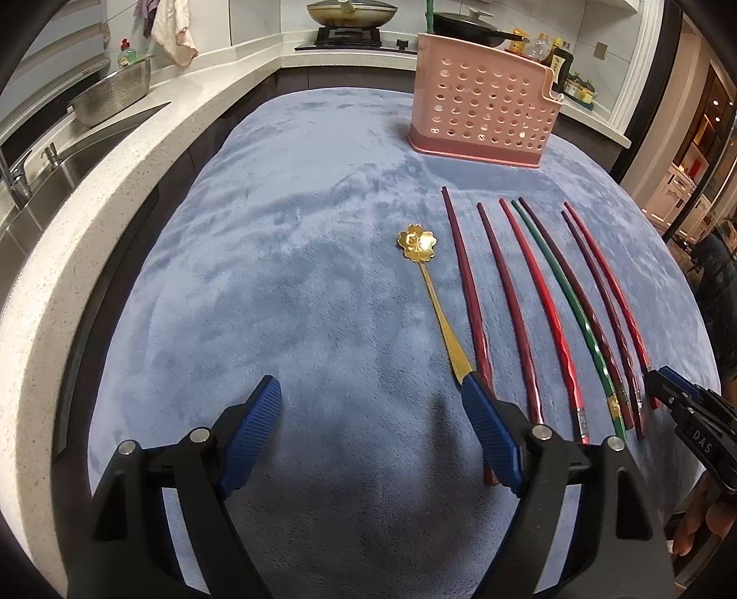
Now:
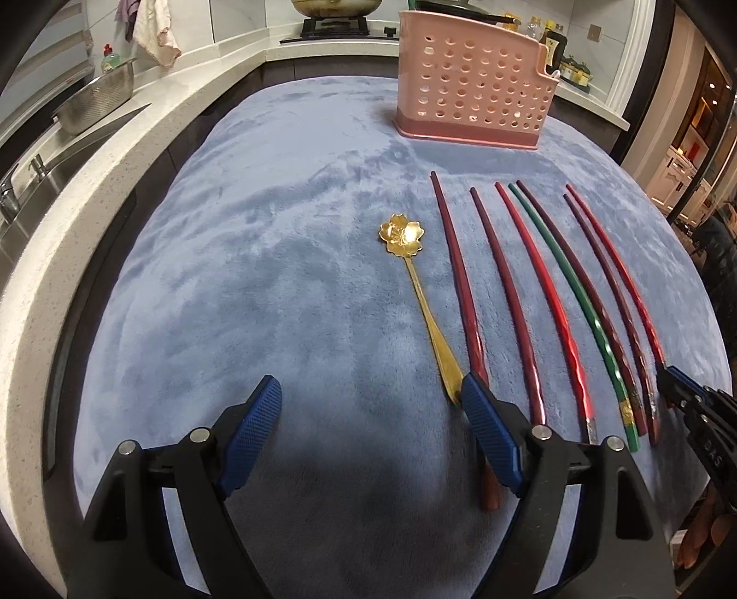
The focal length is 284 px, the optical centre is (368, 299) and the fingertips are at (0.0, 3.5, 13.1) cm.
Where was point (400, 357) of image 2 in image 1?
[416, 347]
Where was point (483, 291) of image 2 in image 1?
[487, 295]
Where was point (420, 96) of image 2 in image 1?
[434, 115]
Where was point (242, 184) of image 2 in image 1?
[267, 188]
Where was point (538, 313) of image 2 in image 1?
[535, 316]
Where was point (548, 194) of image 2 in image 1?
[548, 210]
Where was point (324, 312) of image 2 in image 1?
[351, 307]
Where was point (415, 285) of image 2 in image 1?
[429, 287]
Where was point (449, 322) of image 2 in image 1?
[457, 320]
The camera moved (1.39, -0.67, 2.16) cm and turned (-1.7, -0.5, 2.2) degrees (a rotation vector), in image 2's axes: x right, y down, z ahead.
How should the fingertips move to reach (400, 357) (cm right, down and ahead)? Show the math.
In image 1: (416, 347)
Lens distortion: small
With the camera's turn undone = (416, 347) rotated by (1.7, 0.5, -2.2) degrees = (420, 337)
Disparity in x = 420 - 400 = 20 px
Pixels from centre = 420 - 368 = 52 px
Depth = (focal length × move right - pixels from centre × move ahead) / disparity = (284 × 1.39 - 52 × 2.16) / 20 = (394.76 - 112.32) / 20 = 282.44 / 20 = 14.1 cm
Right of the camera = (x - centre x) × depth / focal length = (400 - 368) × 14.1 / 284 = 1.6 cm
Down from the camera = (y - centre y) × depth / focal length = (357 - 299) × 14.1 / 284 = 2.9 cm
Offset = (right, down, depth) - fingertips = (1.6, 2.9, 14.1) - (0.0, 3.5, 13.1) = (1.6, -0.6, 1.0) cm
Between the fingers? maybe
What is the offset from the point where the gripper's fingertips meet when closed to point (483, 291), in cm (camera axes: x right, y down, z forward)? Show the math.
In image 1: (487, 295)
Lens distortion: small
With the camera's turn undone = (487, 295) rotated by (1.7, 0.5, -2.2) degrees = (490, 282)
Disparity in y = 282 - 291 = -9 px, too small to triangulate
Depth ≈ 16.1 cm
Right of the camera ≈ 6.9 cm
Down from the camera ≈ -0.5 cm
Offset = (right, down, depth) - fingertips = (6.9, -0.5, 16.1) - (0.0, 3.5, 13.1) = (6.9, -4.0, 3.0) cm
Between the fingers? no
